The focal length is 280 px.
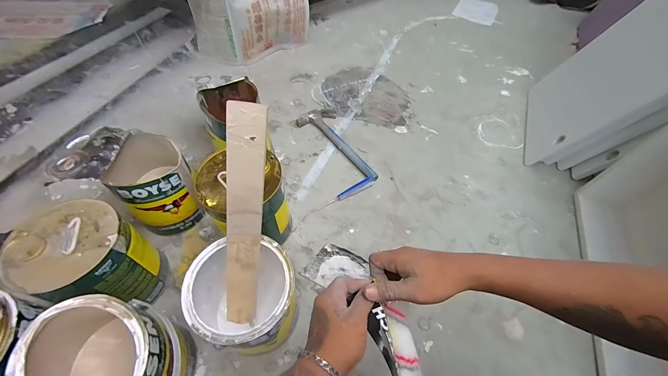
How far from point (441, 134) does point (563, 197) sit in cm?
38.9

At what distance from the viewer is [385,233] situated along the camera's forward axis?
716 millimetres

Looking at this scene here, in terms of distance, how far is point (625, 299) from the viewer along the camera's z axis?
26.0 centimetres

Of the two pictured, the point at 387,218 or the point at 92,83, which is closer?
the point at 387,218

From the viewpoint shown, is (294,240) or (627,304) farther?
(294,240)

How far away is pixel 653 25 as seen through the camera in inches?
30.30

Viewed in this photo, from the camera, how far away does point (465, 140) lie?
3.016 ft

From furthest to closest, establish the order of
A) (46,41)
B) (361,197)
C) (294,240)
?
(46,41) > (361,197) > (294,240)

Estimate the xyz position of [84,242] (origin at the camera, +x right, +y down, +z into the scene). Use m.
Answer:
(-0.406, 0.089, 0.461)

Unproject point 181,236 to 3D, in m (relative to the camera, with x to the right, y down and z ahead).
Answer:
(-0.368, 0.116, 0.685)

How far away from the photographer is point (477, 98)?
1.069 metres

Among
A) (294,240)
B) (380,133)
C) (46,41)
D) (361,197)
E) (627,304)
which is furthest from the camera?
(46,41)

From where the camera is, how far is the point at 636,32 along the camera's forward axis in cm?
82.1

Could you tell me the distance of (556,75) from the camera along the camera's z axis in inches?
43.61

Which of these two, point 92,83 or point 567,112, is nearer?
point 92,83

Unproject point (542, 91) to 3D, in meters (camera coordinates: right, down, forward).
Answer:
(0.857, -0.398, 1.162)

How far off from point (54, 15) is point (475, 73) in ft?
5.820

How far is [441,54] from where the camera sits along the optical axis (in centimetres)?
123.7

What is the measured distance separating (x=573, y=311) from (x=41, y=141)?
1.252 m

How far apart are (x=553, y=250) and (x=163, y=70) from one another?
1375mm

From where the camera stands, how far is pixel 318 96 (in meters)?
1.022

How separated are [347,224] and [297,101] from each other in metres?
0.513

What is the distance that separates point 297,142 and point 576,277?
73.5 cm
